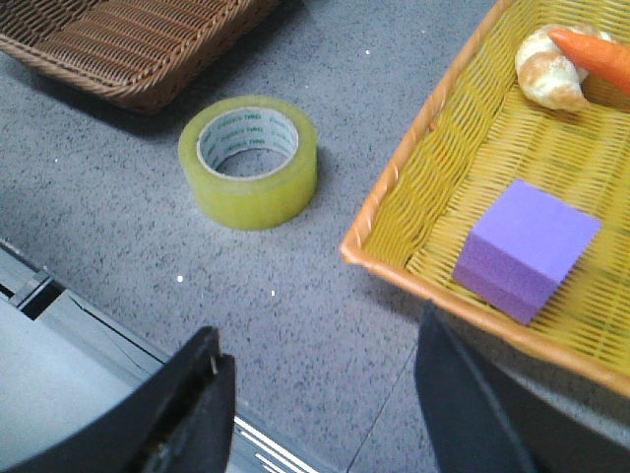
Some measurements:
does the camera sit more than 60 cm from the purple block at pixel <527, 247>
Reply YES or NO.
NO

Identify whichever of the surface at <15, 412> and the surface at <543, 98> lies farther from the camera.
surface at <15, 412>

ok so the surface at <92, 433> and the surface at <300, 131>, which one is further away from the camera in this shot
surface at <300, 131>

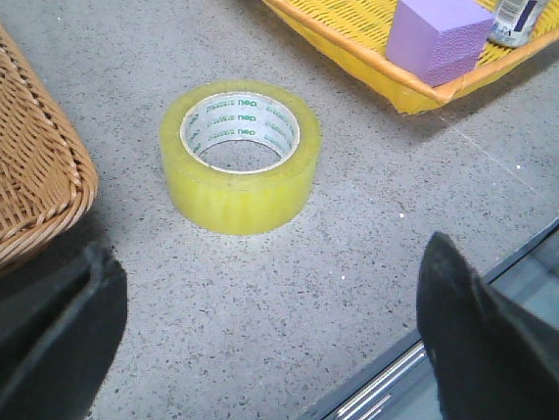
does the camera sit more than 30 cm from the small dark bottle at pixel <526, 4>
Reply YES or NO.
YES

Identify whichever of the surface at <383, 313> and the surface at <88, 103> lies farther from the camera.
surface at <88, 103>

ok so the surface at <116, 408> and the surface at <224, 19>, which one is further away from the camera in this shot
surface at <224, 19>

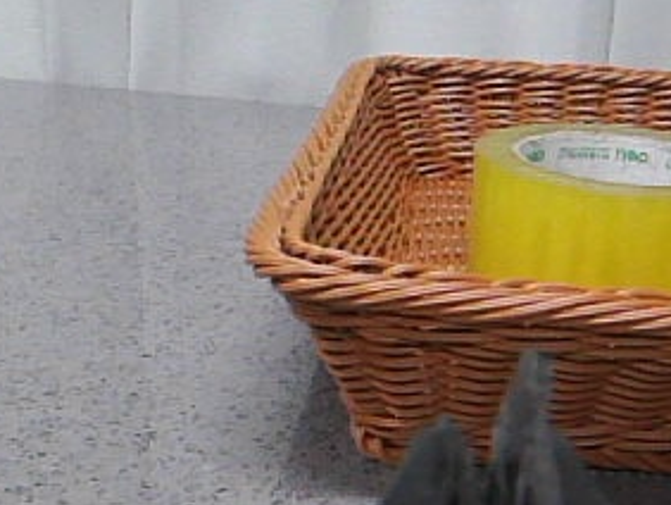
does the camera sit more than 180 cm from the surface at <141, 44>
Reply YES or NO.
NO

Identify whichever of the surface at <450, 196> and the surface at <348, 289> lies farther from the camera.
surface at <450, 196>

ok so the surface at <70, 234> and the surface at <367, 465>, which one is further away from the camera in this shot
surface at <70, 234>

